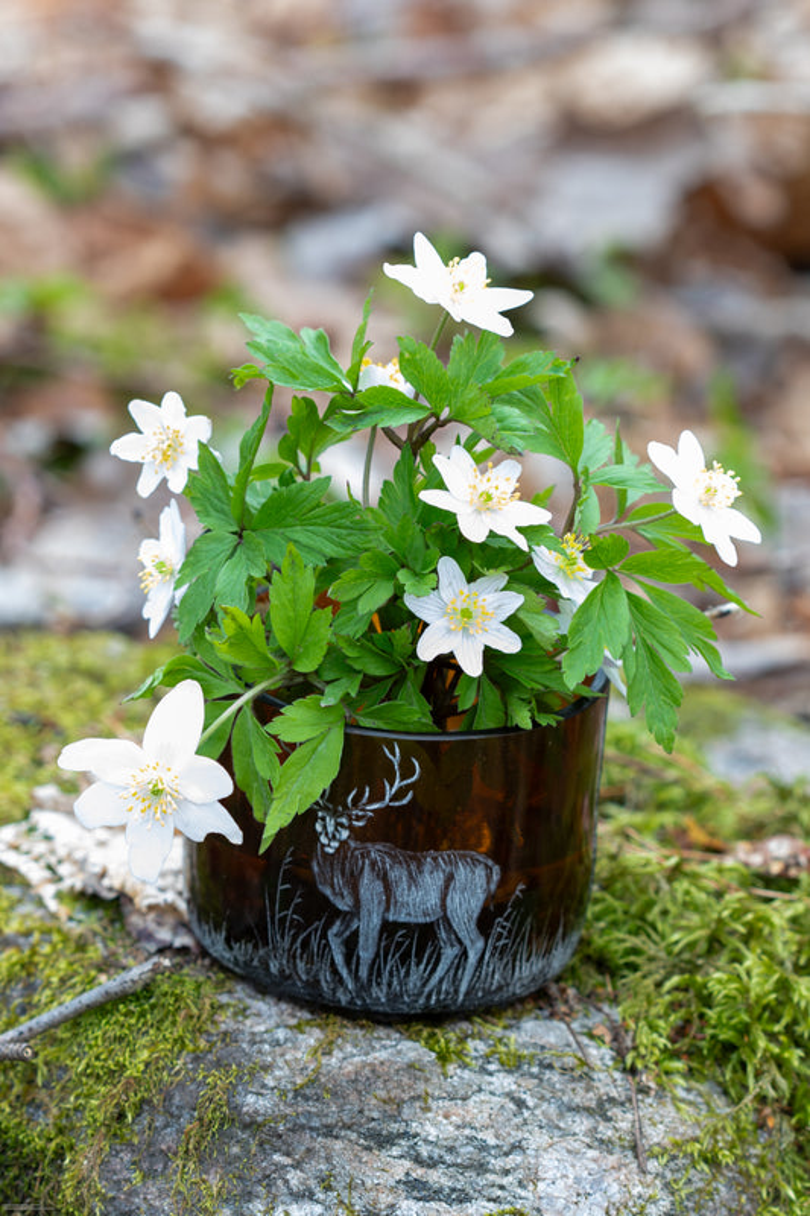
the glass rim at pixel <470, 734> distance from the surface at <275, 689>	3.7 cm
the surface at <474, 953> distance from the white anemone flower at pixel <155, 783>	7.4 cm
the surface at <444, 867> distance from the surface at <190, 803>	5.1 cm
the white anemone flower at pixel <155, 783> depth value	27.3 cm
